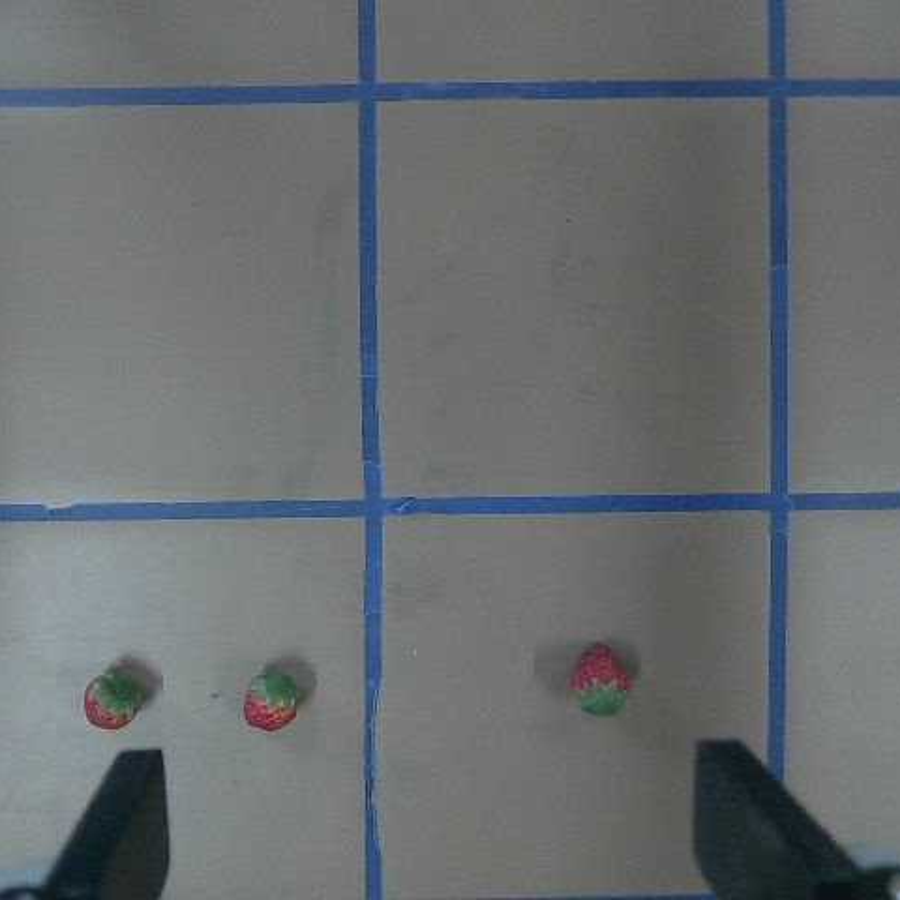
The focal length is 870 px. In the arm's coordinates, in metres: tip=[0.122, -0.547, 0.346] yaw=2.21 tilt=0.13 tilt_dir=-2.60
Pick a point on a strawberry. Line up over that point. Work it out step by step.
Strawberry: pixel (600, 683)
Spot straight below the gripper: (379, 569)
Gap right in the image: about 0.121 m
Gap up in the image: about -0.064 m
Image right, in the arm's axes = (cos(yaw), sin(yaw)) = (cos(2.21), sin(2.21)) = (-0.597, 0.803)
Image up, in the arm's axes = (-sin(yaw), cos(yaw)) = (-0.803, -0.597)
Move = gap right * image right + gap up * image up = 0.121 * (-0.597, 0.803) + (-0.064) * (-0.803, -0.597) = (-0.021, 0.135) m
New position = tip + move = (0.122, -0.547) + (-0.021, 0.135) = (0.101, -0.412) m
Length of the move = sqrt((-0.021)^2 + 0.135^2) = 0.137 m
Lined up to begin with (within 0.02 m)? 0.137 >= 0.02, so no
